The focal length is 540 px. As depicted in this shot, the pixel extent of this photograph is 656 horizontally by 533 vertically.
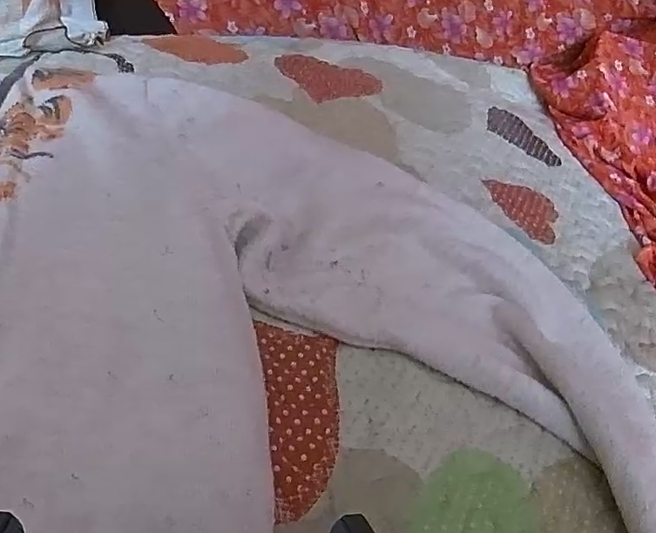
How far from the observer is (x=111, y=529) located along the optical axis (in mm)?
127

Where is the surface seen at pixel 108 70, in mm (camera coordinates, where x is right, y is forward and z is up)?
(-155, 368, 157)

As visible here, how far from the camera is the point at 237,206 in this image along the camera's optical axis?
240 millimetres

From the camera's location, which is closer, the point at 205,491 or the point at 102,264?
the point at 205,491

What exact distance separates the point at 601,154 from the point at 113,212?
0.409 m

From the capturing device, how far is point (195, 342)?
0.582ft

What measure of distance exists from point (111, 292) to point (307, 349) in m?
0.081

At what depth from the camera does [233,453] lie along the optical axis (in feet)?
0.493

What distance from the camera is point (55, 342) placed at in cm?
17.0

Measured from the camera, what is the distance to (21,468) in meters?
0.133

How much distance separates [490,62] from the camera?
57.2 centimetres

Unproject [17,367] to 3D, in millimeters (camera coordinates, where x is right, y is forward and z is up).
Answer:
(-106, 160, -32)

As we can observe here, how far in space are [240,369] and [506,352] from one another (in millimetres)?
131

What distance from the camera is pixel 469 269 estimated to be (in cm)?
27.9

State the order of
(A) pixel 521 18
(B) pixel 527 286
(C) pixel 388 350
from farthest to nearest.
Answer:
(A) pixel 521 18 → (B) pixel 527 286 → (C) pixel 388 350

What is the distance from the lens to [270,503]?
14.3cm

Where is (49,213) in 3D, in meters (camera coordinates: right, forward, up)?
(-0.124, 0.221, 0.028)

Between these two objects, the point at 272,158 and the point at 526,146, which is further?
the point at 526,146

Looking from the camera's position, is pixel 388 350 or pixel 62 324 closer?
pixel 62 324

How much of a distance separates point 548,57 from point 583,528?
21.25 inches

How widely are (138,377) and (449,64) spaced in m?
0.483

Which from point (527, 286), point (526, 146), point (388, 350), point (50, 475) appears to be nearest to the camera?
point (50, 475)

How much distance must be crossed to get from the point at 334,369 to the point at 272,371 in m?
0.026
